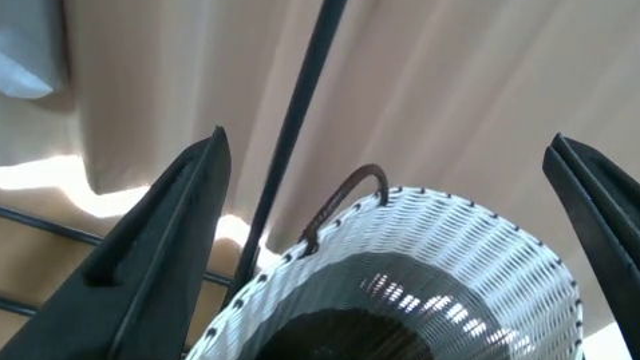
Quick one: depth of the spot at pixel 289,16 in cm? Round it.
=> 63
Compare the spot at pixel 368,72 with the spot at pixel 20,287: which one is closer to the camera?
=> spot at pixel 368,72
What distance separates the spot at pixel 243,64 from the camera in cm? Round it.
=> 69
